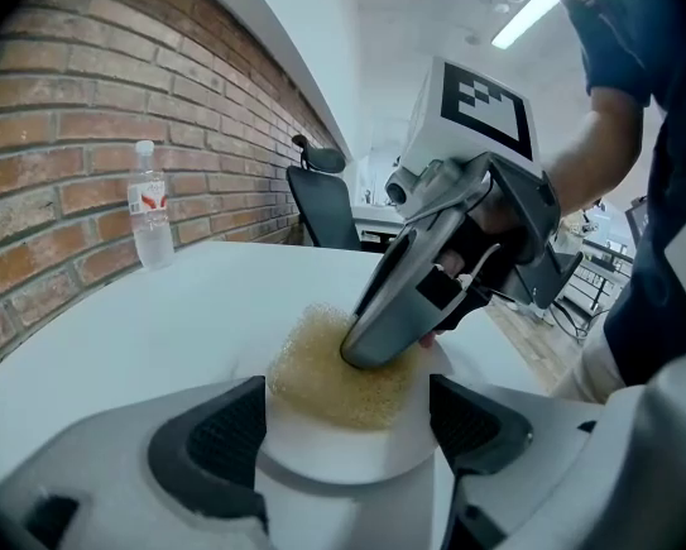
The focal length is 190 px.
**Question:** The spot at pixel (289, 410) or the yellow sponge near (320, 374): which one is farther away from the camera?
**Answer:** I think the yellow sponge near (320, 374).

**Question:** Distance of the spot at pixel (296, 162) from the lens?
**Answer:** 101.5 centimetres, roughly.

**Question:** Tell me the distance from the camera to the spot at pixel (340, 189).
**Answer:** That's 104.4 centimetres.

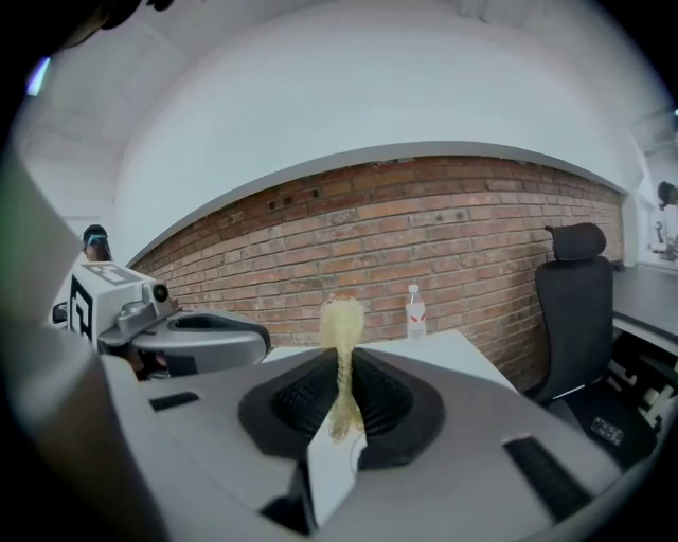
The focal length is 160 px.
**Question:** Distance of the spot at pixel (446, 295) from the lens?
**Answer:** 56.2 centimetres, roughly.

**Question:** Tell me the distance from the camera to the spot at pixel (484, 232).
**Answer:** That's 51.1 centimetres.

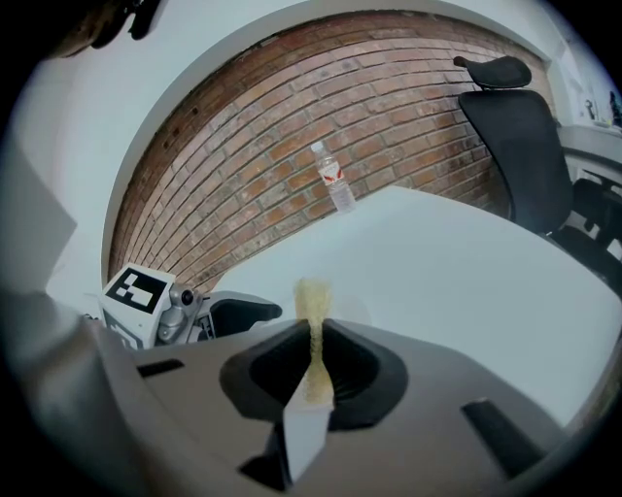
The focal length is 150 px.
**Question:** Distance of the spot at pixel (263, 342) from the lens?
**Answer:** 6.5 centimetres, roughly.

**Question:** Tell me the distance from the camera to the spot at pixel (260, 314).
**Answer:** That's 18.7 centimetres.

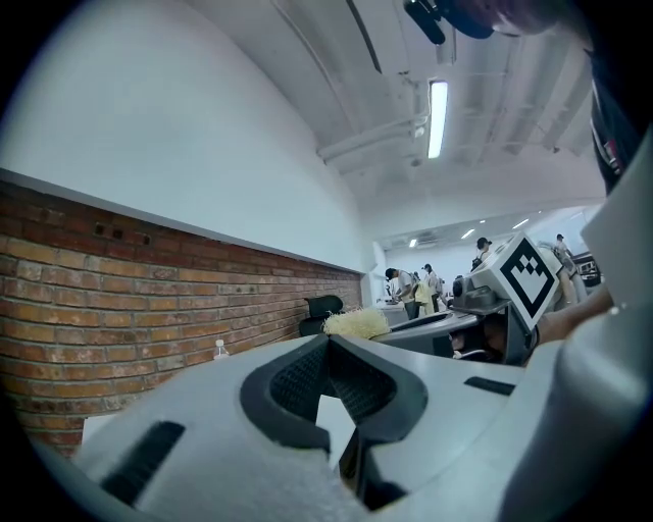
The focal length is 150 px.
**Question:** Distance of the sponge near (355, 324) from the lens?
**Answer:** 14.7 centimetres, roughly.

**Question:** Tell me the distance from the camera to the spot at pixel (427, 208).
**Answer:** That's 277.4 centimetres.

